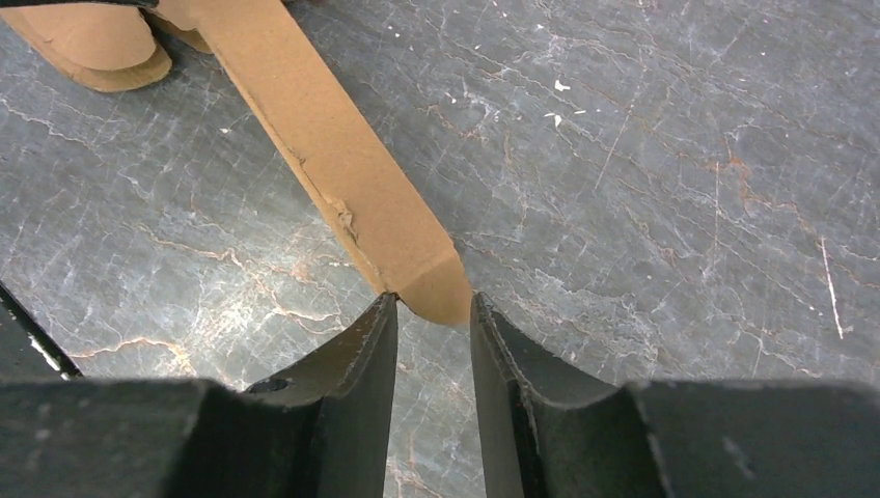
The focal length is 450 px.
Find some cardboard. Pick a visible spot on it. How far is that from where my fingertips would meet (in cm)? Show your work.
Where the fingertips would meet: pixel (433, 301), depth ≈ 15.0 cm
Cardboard: pixel (392, 236), depth ≈ 14.8 cm
Ahead = object depth - fingertip depth = 14.8 - 15.0 = -0.2 cm
Right of the fingertips ≈ -1.3 cm
Down from the fingertips ≈ -2.2 cm
Straight-line distance = √(ahead² + right² + down²) = √((-0.2)² + (-1.3)² + (-2.2)²) = 2.6 cm
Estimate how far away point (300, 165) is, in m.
0.148
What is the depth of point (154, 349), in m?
0.271
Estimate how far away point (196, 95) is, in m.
0.293
